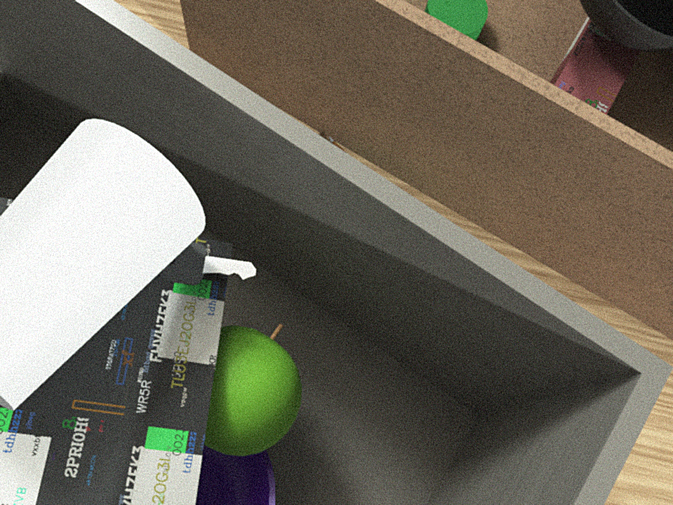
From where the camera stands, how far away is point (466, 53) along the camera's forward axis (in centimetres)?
35.5

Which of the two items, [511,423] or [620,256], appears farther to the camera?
[620,256]

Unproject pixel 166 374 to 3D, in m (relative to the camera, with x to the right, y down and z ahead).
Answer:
(-0.076, 0.055, 0.318)

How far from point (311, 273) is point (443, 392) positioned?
12.8 centimetres

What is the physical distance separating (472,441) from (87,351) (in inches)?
9.62

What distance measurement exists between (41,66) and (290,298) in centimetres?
20.8

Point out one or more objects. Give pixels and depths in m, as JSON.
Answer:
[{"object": "key", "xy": [201, 264], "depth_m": 0.335}]

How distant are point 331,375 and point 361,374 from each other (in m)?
0.02

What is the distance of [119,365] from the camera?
1.027ft

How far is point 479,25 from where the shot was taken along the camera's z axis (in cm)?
52.3

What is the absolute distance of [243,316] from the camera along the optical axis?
1.554ft

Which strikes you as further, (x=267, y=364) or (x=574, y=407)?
(x=267, y=364)

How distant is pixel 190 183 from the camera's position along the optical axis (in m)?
0.41

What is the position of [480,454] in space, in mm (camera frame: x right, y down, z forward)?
(82, 115, 402)

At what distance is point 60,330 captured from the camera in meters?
0.26

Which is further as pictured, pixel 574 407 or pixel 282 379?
pixel 282 379

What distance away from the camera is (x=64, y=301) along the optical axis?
26.3 centimetres

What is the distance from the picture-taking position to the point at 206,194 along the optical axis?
41.4 cm
